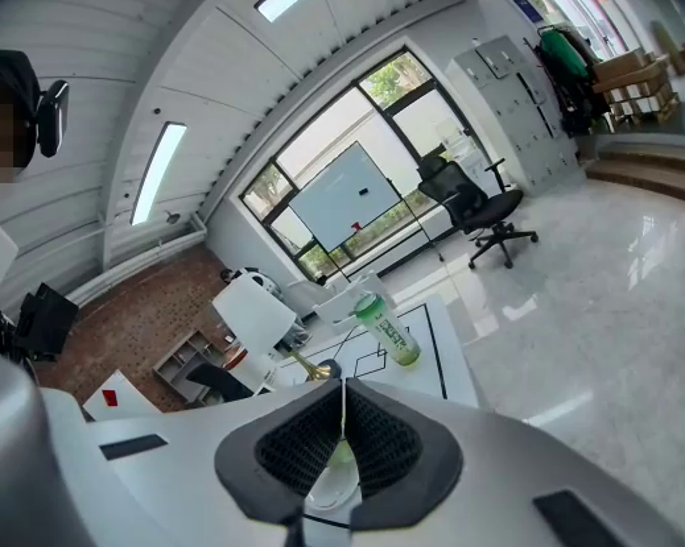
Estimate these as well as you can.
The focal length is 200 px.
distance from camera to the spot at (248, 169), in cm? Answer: Approximately 275.1 cm
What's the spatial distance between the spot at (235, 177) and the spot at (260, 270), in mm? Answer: Approximately 1677 mm
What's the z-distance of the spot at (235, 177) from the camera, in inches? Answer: Approximately 108.7 in
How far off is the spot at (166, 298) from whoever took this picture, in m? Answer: Approximately 2.404 m
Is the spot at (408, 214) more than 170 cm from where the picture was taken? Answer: Yep
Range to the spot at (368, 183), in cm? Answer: Approximately 226.1 cm
